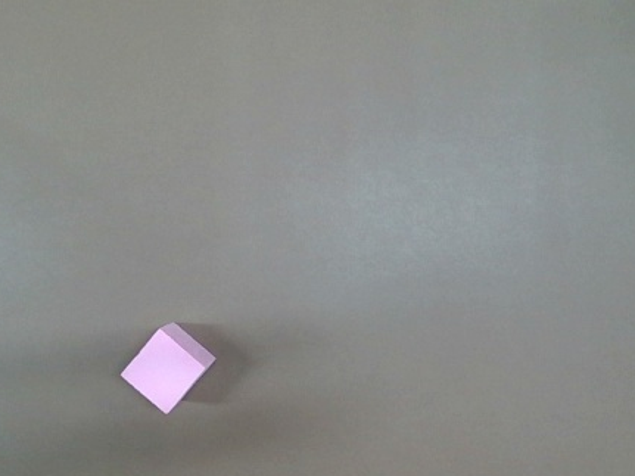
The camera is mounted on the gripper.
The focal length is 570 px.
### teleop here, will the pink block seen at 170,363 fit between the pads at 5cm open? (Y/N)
N

